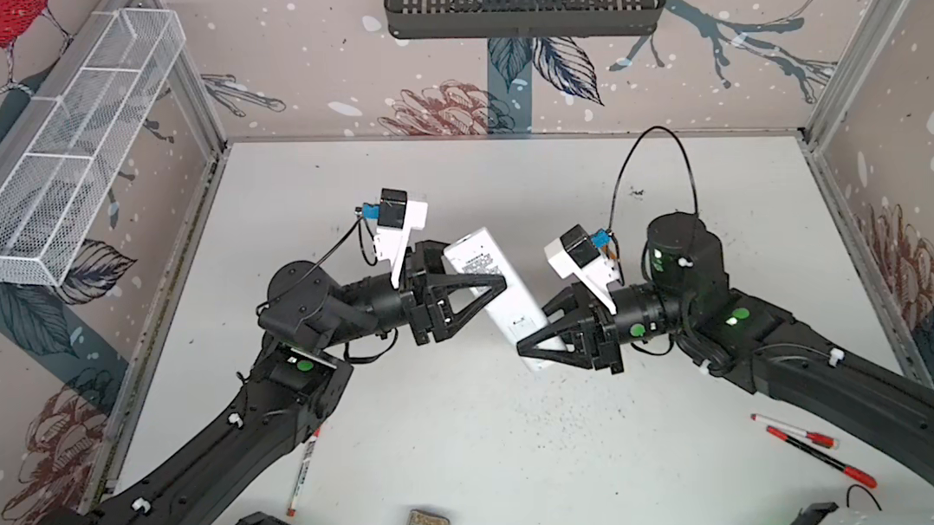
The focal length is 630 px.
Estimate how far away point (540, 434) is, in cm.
87.4
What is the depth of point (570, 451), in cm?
85.7
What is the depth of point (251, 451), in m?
0.530
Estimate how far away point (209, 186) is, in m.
1.258
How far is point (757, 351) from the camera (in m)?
0.567
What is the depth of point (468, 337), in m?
0.624
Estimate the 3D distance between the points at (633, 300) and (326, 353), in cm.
31.6
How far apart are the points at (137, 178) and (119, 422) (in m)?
0.383
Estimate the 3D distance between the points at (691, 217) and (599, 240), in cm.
9.6
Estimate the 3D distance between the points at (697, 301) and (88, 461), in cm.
86.9
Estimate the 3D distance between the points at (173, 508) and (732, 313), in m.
0.506
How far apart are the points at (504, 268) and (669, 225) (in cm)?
17.1
